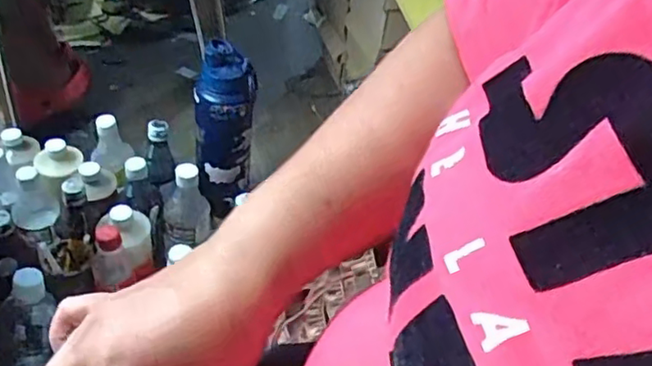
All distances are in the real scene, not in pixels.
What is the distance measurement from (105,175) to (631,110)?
2.635 feet

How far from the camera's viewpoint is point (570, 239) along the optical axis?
0.166m

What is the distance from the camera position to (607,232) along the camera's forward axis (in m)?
0.164

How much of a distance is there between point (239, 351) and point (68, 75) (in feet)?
3.384

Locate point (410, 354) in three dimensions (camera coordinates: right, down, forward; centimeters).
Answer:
(2.5, 5.3, 19.4)

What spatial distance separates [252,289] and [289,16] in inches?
53.78

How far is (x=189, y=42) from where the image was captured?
1464 millimetres

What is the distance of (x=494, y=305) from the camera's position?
0.167 m

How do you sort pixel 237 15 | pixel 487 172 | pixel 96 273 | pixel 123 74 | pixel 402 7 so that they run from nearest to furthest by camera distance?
pixel 487 172 < pixel 96 273 < pixel 402 7 < pixel 123 74 < pixel 237 15

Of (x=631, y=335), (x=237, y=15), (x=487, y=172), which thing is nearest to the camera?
(x=631, y=335)

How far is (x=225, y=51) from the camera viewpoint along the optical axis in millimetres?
890

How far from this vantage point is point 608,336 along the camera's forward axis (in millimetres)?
149

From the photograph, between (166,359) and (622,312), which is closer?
(622,312)

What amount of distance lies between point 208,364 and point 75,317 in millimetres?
86

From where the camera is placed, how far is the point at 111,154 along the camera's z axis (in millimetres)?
942

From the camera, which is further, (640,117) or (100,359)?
(100,359)

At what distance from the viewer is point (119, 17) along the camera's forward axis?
1490mm

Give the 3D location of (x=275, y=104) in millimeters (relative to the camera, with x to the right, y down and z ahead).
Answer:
(-107, -162, 1278)

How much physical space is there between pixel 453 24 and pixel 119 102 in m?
1.032

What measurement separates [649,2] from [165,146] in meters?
0.819

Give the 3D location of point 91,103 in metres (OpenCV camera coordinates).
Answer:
(-0.481, -0.164, 1.231)

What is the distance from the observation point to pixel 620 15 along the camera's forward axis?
19.1 cm

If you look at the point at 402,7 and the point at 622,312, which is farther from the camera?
the point at 402,7
